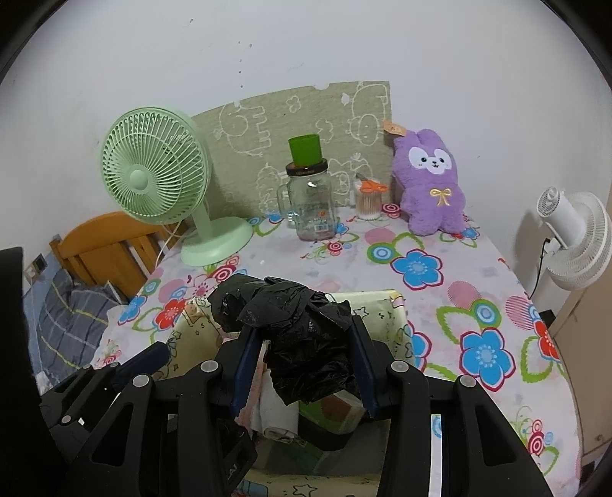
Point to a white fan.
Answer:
(573, 237)

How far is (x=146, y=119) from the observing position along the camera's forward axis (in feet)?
0.78

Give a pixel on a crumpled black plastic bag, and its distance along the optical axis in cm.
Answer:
[298,332], 10.4 cm

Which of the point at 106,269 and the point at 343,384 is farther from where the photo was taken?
the point at 106,269

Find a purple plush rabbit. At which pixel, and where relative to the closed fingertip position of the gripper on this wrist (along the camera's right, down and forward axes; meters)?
[428, 183], offset (0.222, -0.177, 0.233)

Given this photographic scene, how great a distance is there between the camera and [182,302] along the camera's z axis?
0.36 metres

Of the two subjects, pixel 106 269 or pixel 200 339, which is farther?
pixel 106 269

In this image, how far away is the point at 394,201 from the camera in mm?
516

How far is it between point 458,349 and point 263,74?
0.57m

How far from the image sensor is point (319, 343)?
0.11m

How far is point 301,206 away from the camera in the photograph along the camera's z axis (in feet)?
1.30

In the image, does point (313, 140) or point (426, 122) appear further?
point (426, 122)

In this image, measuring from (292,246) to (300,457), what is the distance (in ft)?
1.16

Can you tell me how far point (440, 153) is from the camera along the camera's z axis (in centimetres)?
36.7

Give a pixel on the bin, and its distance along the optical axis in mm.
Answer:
(397, 309), 166 mm

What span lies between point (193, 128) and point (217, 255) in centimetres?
24.7

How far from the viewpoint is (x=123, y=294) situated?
31.28 inches

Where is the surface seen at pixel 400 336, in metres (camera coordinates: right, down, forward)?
(0.068, 0.052, 0.150)

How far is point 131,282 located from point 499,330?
1.07 m

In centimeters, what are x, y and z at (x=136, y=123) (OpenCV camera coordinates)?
(-24.8, -20.6, 23.7)

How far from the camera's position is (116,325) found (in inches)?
13.21
